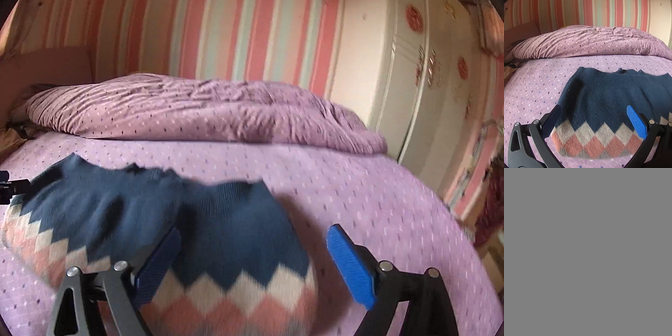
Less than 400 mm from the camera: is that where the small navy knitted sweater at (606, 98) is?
Yes

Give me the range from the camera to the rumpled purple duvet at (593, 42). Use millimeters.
473 mm

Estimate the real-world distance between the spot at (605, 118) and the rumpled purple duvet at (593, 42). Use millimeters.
463 mm

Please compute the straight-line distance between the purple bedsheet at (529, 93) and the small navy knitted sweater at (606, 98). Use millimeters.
360 mm

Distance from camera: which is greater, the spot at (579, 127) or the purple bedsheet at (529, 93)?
The purple bedsheet at (529, 93)

